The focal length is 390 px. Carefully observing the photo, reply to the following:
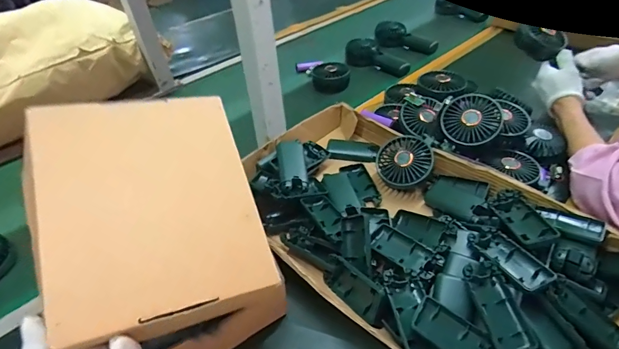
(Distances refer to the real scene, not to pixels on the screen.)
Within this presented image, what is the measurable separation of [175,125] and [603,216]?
557 mm

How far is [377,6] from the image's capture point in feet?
4.137

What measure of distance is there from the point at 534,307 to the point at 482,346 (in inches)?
3.35

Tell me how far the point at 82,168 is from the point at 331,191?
0.349 meters

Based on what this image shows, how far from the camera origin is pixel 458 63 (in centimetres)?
96.0

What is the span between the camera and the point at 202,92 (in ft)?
3.199

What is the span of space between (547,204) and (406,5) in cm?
94.1

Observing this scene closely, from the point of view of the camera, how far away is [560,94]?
0.678 metres

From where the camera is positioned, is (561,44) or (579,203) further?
(561,44)

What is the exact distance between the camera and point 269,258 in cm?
34.3

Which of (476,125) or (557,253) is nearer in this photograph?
(557,253)

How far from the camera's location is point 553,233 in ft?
1.499

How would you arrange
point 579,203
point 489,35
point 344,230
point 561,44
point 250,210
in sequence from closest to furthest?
point 250,210, point 344,230, point 579,203, point 561,44, point 489,35

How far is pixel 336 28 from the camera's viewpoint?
1189mm

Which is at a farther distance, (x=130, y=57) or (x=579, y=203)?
(x=130, y=57)

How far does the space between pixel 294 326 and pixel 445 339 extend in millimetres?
170

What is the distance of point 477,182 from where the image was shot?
1.882 ft

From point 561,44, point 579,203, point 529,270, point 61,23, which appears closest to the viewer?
point 529,270

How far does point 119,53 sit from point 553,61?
2.886ft

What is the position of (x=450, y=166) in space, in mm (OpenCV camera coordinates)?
(222, -12, 609)

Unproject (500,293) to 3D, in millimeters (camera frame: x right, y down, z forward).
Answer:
(207, 129, 419)

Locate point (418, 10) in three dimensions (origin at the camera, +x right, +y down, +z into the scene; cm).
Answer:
(34.8, -52.3, 123.1)

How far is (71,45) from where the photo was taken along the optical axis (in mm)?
840
